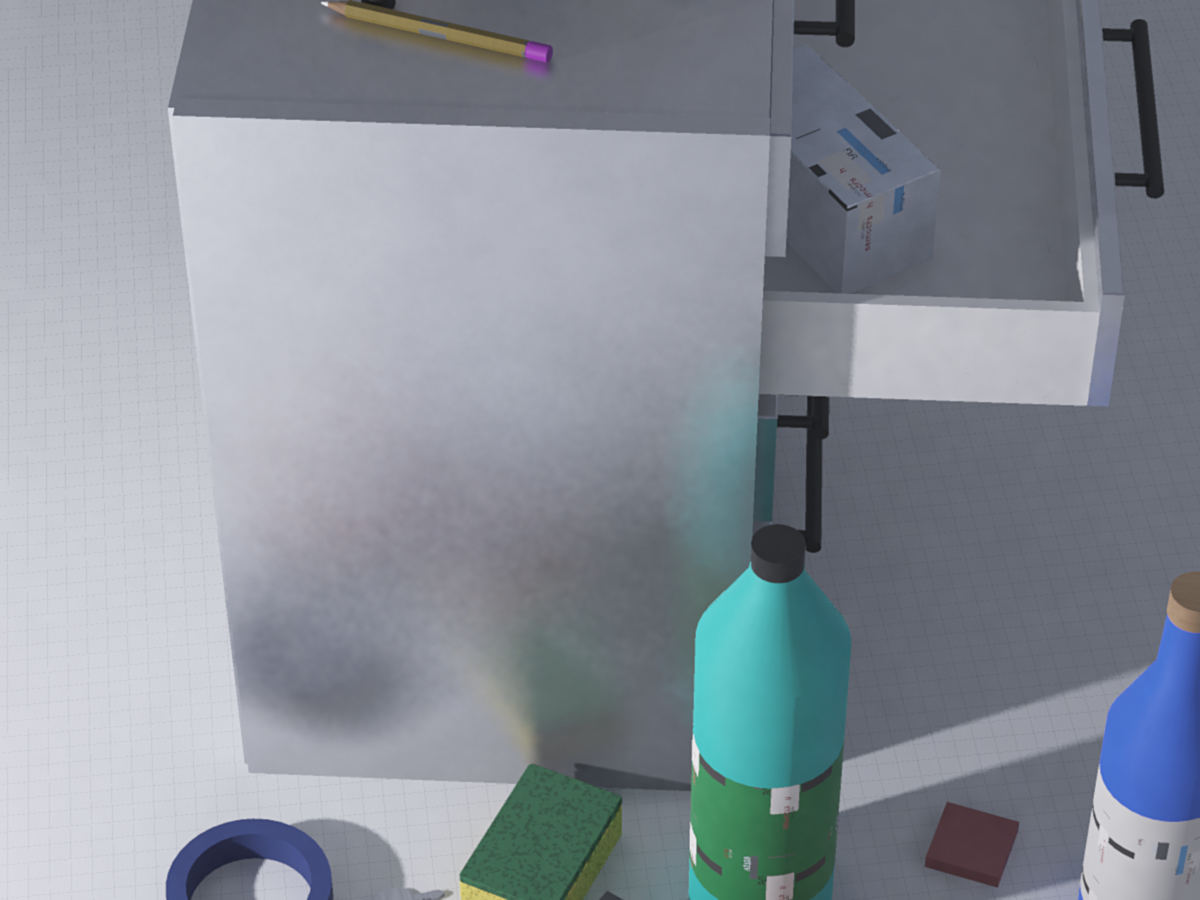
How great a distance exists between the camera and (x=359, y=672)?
2.055m

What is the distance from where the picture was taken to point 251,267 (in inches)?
71.87

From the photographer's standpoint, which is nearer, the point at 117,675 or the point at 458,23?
the point at 458,23

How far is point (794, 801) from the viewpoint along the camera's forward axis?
1.930 m

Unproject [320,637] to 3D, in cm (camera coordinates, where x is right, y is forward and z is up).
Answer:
(-16.9, 203.4, -11.3)

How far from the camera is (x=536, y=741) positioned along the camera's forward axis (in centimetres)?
209.1

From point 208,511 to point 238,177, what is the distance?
1.804 feet

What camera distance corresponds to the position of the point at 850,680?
2183 mm

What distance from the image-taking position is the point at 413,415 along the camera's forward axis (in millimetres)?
1898

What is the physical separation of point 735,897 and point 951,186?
0.446 metres

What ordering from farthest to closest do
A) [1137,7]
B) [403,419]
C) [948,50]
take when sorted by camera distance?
[1137,7] → [948,50] → [403,419]

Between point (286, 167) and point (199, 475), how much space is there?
57.9 centimetres

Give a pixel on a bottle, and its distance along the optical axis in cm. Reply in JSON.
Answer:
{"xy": [768, 731], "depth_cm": 188.4}

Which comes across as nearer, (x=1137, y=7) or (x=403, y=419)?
(x=403, y=419)

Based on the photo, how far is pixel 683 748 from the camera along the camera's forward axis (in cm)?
208.8

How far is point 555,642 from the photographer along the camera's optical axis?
79.75 inches

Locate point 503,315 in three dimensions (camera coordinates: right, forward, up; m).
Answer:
(-0.053, 1.840, 0.074)

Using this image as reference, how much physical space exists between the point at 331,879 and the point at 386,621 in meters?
0.162
